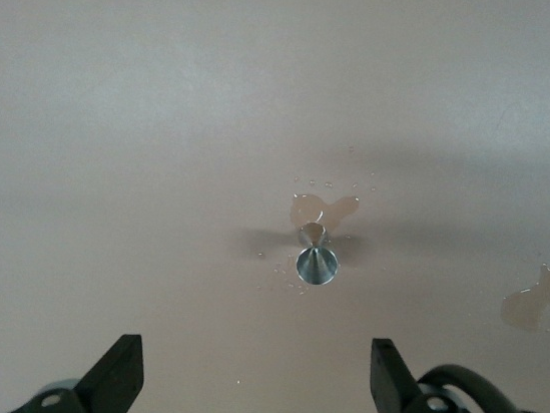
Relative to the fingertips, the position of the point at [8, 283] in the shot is higher.
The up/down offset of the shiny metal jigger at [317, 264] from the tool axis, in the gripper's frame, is 2.6 cm down.
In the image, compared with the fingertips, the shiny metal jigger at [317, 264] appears higher.
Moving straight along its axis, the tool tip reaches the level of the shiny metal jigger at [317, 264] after 29.2 cm.
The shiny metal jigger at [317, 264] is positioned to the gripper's right.
